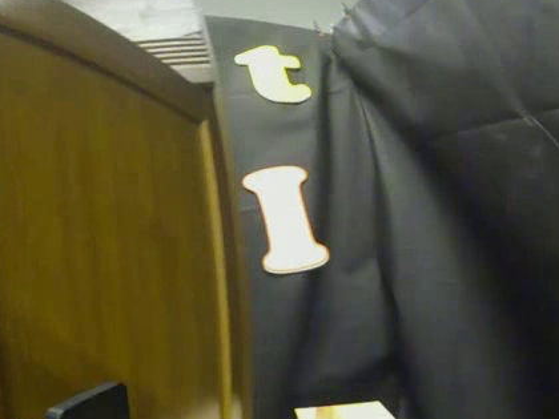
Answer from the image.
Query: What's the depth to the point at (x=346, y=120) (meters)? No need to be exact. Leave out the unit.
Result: 1.28
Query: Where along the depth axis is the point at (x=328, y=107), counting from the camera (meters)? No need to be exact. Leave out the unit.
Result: 1.29
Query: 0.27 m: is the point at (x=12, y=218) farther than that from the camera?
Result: No.
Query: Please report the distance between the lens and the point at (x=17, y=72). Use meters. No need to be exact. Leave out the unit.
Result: 0.14
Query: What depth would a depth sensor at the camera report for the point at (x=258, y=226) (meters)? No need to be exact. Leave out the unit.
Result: 1.10
